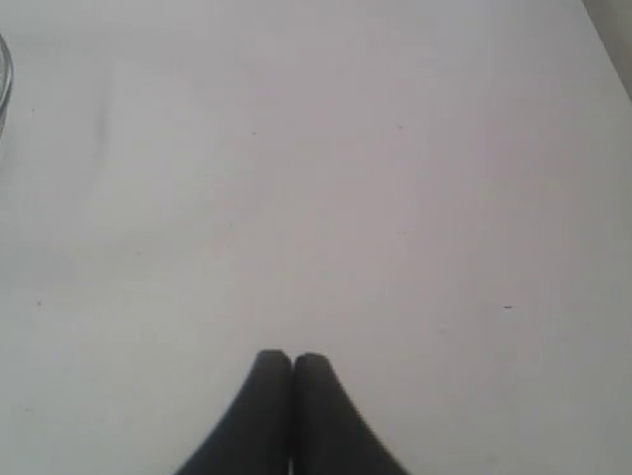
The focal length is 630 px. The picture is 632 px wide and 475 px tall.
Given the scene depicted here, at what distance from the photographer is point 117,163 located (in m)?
0.433

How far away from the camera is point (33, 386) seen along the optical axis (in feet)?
1.157

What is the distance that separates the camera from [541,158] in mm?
425

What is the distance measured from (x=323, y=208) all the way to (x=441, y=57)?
160 millimetres

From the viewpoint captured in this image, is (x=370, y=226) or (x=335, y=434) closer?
(x=335, y=434)

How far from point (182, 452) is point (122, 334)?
8.0 cm

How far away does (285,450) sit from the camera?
0.078 meters

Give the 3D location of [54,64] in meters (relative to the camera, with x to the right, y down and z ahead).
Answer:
(-0.204, -0.135, 0.483)

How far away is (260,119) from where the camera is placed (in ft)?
1.476

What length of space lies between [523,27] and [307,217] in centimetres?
23.6

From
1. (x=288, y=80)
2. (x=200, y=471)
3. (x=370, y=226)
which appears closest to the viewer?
(x=200, y=471)

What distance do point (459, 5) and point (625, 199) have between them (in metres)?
0.203

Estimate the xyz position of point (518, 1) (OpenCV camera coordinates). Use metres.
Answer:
(0.159, -0.186, 0.503)

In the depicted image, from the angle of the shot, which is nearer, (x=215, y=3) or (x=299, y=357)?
(x=299, y=357)

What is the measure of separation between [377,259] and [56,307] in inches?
7.78

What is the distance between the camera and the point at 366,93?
1.506 feet

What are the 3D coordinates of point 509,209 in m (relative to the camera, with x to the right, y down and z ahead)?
(0.123, -0.018, 0.405)

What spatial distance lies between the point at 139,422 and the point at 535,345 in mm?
224

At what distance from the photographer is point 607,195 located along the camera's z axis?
1.341 feet

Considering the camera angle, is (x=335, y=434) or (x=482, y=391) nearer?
(x=335, y=434)

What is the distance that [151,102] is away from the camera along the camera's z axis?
1.511 feet

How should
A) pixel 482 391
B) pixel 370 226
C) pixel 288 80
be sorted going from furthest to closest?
pixel 288 80
pixel 370 226
pixel 482 391

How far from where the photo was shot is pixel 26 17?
51.1cm
